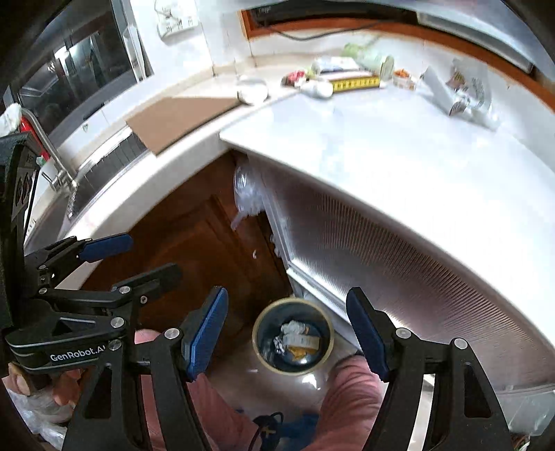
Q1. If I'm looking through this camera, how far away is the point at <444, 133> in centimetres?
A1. 19.1cm.

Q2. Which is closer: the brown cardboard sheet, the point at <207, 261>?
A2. The brown cardboard sheet.

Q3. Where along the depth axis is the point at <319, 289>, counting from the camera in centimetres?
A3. 44.4cm.

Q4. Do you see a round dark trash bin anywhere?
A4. Yes.

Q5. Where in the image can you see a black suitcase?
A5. I don't see the black suitcase anywhere in the frame.

